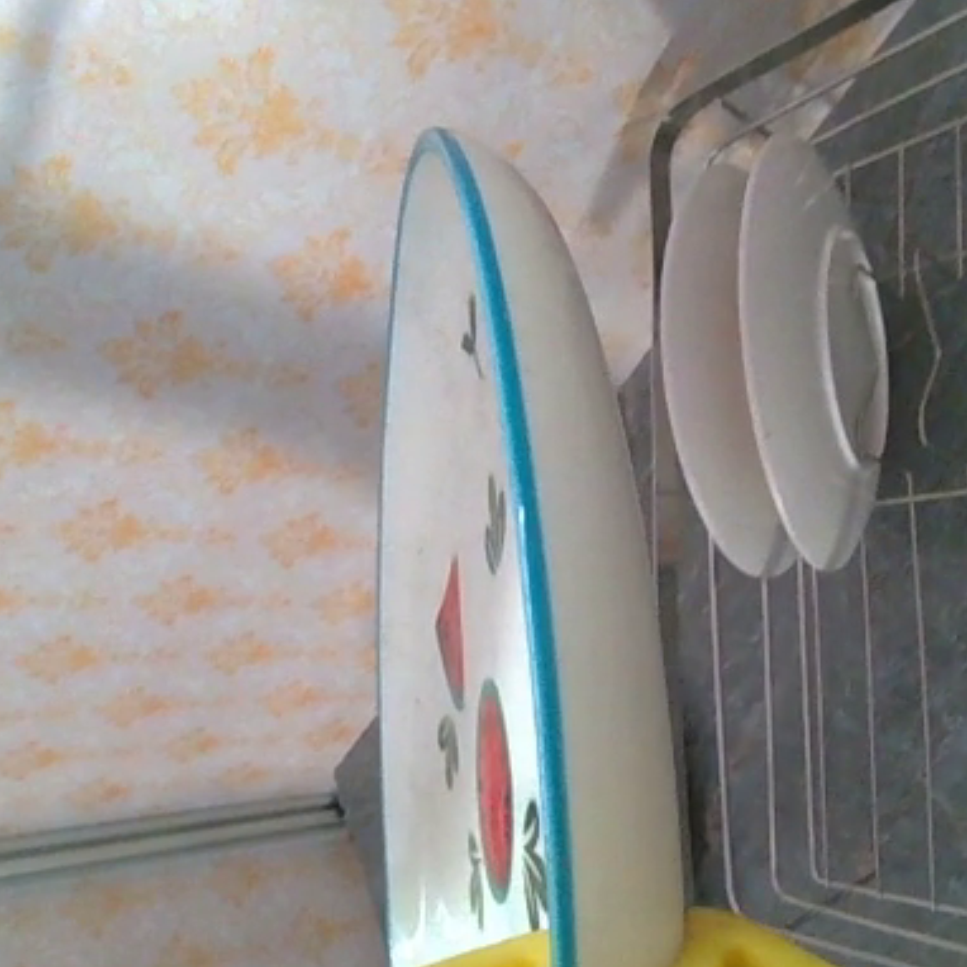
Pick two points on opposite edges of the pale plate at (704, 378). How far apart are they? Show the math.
Real size ≈ 15.4 cm
Edge pixels: (693, 189), (741, 571)
Size in the image = √((741 - 693)² + (571 - 189)²) = 385 px
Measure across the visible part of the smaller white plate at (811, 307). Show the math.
Real size ≈ 17.3 cm
Edge pixels: (787, 136), (841, 566)
Size in the image = √((841 - 787)² + (566 - 136)²) = 433 px
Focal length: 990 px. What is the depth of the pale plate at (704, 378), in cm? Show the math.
Depth = focal length · real size / size in the image = 990 · 15.4 / 385 = 39.6 cm
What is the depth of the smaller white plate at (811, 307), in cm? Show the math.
Depth = focal length · real size / size in the image = 990 · 17.3 / 433 = 39.6 cm
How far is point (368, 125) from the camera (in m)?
0.441
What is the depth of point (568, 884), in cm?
7.3
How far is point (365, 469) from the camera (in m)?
0.635
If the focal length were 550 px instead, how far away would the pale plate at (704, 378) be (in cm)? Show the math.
Depth = focal length · real size / size in the image = 550 · 15.4 / 385 = 22.0 cm
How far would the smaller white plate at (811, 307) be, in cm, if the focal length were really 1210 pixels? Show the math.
Depth = focal length · real size / size in the image = 1210 · 17.3 / 433 = 48.3 cm
